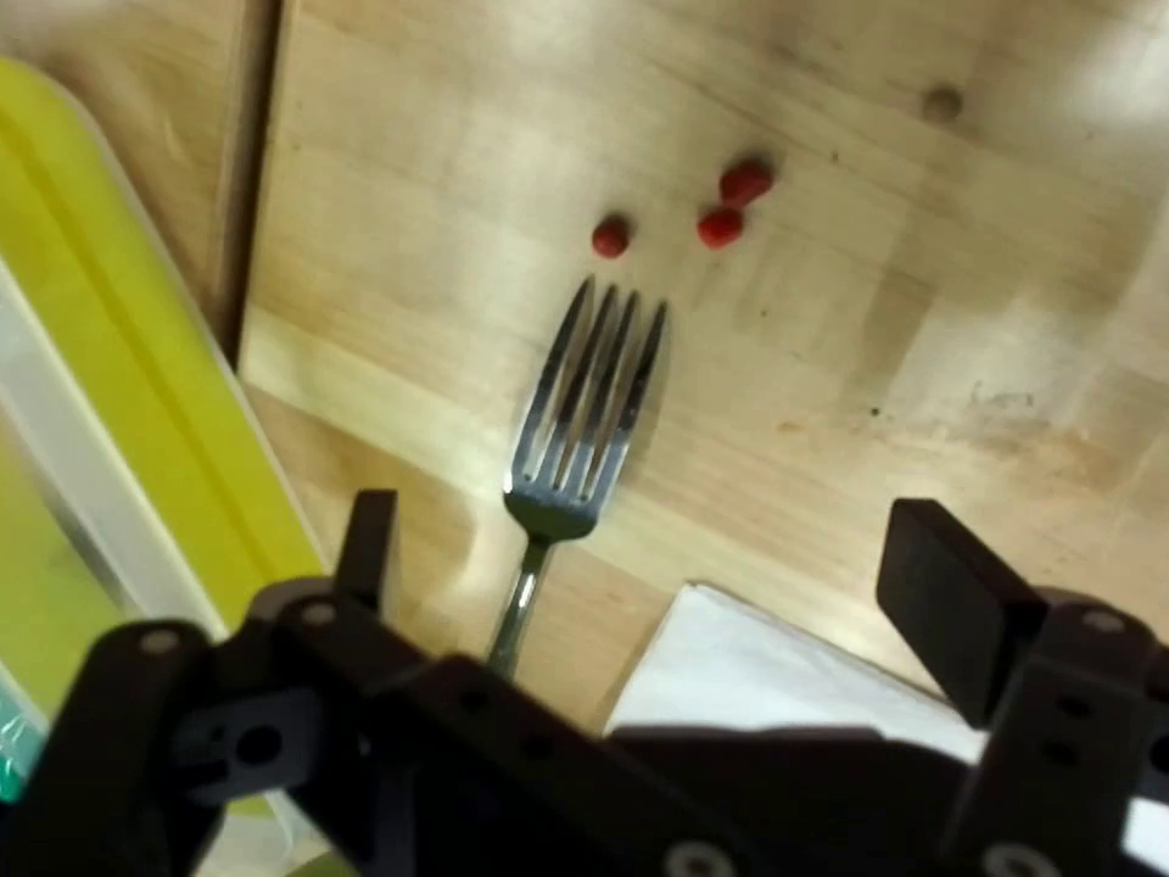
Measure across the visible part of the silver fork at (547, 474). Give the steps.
Physical size ≈ 2.7 cm
Endpoints: (511, 461), (609, 497)
Size in pixels = √((609 − 511)² + (497 − 461)²) = 104 px
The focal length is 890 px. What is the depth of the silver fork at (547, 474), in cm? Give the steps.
Depth = focal length × physical size / size in pixels = 890 × 2.7 / 104 = 23.1 cm
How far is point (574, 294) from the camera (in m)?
0.205
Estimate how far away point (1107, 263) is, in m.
0.162
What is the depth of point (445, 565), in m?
0.272
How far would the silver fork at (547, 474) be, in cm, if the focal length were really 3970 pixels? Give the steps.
Depth = focal length × physical size / size in pixels = 3970 × 2.7 / 104 = 103.1 cm
